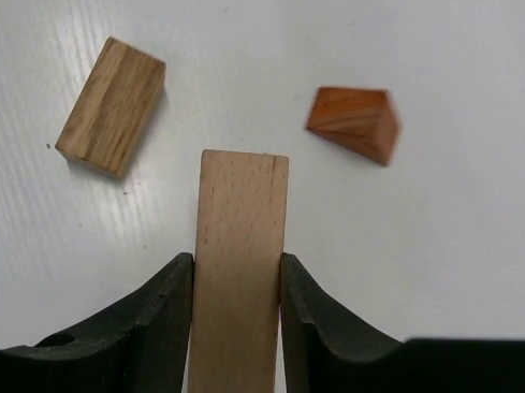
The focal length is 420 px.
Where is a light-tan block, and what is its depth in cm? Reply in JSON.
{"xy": [242, 224], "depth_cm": 14.5}
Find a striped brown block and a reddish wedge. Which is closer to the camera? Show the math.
Striped brown block: at (112, 105), depth: about 19.4 cm
Reddish wedge: at (356, 122), depth: about 23.4 cm
Comparison: 19.4 < 23.4
Closer: striped brown block
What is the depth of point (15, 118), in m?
0.210
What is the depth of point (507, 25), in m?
0.293
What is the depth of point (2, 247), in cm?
20.4
